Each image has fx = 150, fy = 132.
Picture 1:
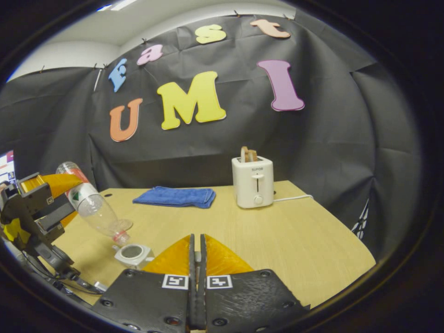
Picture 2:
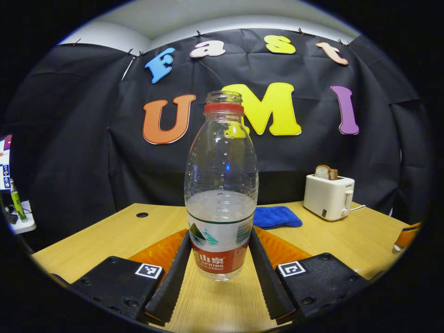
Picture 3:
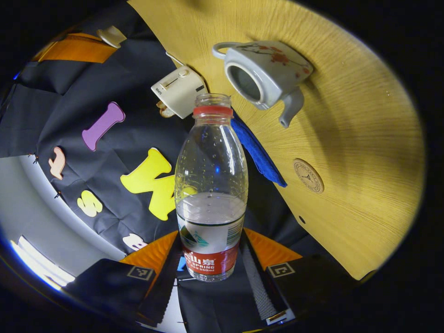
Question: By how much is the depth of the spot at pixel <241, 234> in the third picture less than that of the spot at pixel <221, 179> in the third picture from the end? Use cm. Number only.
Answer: 67.3

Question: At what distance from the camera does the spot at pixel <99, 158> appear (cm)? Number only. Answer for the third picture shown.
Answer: 56.4

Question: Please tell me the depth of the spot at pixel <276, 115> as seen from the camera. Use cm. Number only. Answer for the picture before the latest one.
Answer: 54.1

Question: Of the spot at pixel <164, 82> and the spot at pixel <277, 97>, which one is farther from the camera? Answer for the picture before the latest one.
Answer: spot at pixel <164, 82>

